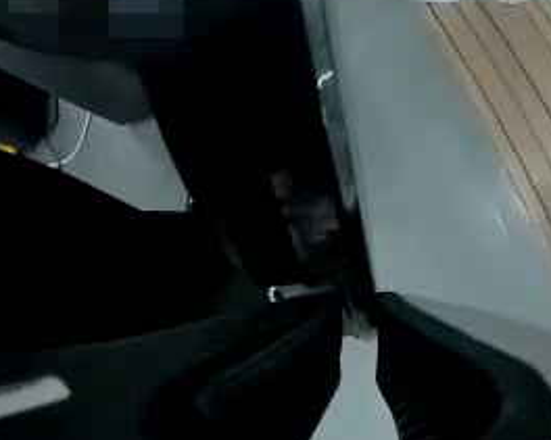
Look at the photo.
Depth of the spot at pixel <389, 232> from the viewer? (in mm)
620 millimeters.
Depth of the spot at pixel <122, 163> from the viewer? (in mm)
787 millimeters.
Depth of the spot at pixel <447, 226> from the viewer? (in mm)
597 millimeters.
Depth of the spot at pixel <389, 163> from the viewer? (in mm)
623 millimeters.
